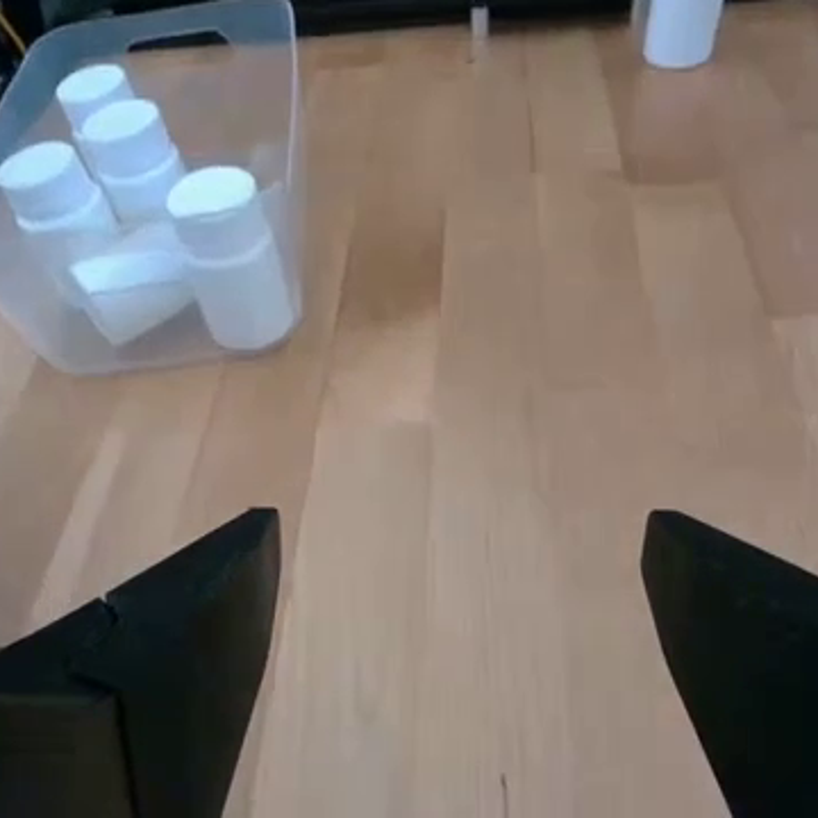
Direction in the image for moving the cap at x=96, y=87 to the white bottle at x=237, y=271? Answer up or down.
down
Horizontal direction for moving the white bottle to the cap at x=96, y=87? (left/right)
left
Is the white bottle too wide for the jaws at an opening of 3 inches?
No.
